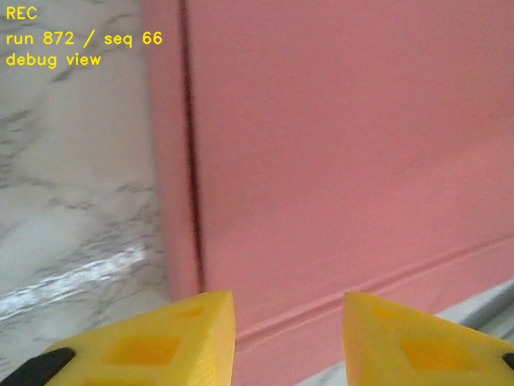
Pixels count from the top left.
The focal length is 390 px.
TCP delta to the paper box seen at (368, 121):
right by 32 millimetres, then up by 16 millimetres, then forward by 91 millimetres
